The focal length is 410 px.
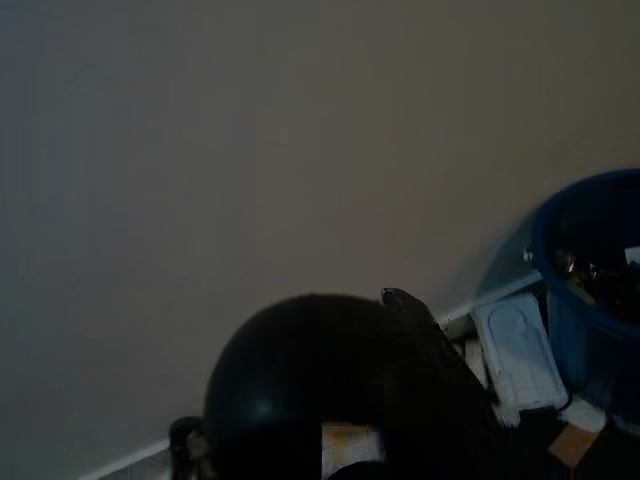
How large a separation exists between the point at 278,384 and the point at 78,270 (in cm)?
44.7

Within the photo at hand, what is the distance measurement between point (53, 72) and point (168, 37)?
0.093 m

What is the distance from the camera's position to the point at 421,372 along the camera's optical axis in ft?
0.244

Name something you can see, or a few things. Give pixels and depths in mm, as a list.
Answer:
- blue bucket (591,270): 536 mm

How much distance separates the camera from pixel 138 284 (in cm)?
46.3

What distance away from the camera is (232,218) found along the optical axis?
43.4 centimetres

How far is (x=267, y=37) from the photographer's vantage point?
0.332 m

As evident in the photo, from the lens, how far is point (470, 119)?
42.1 centimetres

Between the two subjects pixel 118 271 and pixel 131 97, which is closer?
pixel 131 97

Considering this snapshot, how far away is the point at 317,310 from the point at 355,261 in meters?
0.432

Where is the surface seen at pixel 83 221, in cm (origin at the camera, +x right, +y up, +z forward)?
(-23.1, 1.4, 40.0)

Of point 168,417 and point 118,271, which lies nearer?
point 118,271

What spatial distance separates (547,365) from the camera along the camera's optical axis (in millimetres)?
564

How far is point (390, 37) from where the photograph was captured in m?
0.352

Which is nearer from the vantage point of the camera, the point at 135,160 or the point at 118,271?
the point at 135,160

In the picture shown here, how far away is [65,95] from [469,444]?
37.3cm

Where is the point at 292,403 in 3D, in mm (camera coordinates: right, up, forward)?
(-4, -26, 64)

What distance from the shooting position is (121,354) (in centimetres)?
53.0
